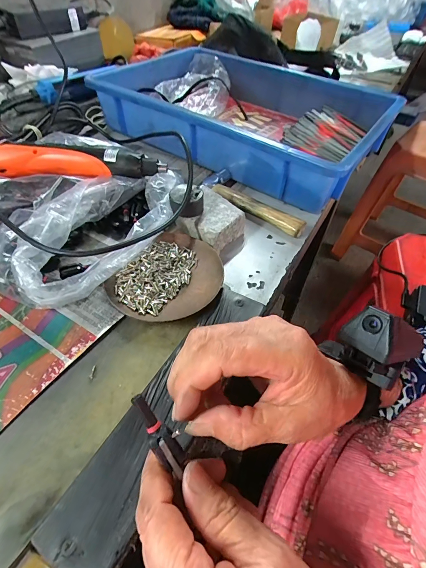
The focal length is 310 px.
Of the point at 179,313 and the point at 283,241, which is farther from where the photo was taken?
the point at 283,241

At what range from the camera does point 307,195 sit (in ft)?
1.300

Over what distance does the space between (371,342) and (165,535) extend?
14.8 centimetres

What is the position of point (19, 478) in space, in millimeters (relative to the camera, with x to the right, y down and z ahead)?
(-127, 128, 202)

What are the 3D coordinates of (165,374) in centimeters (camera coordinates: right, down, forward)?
(-3.8, 7.3, 24.5)

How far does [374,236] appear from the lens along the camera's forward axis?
1521 mm

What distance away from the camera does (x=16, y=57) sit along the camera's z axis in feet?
1.784

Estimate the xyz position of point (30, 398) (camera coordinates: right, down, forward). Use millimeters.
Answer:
(-140, 88, 237)

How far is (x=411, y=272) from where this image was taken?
545 mm

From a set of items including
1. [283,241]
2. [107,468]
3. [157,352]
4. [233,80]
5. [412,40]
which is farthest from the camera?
[412,40]

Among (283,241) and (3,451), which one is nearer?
(3,451)

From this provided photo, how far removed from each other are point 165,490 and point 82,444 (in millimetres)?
101

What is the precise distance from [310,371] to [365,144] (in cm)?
34.3

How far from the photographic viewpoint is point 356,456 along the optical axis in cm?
22.1

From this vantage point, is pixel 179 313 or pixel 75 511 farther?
pixel 179 313

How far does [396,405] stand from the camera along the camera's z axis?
9.13 inches

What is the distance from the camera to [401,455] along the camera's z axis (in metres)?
0.188

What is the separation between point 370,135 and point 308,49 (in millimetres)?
515

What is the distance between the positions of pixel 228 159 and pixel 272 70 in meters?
0.295

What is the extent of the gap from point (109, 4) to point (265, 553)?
36.18 inches

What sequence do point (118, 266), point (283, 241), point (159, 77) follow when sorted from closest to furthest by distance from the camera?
1. point (118, 266)
2. point (283, 241)
3. point (159, 77)

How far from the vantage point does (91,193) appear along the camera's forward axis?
13.65 inches

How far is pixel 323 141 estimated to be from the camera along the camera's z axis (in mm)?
478
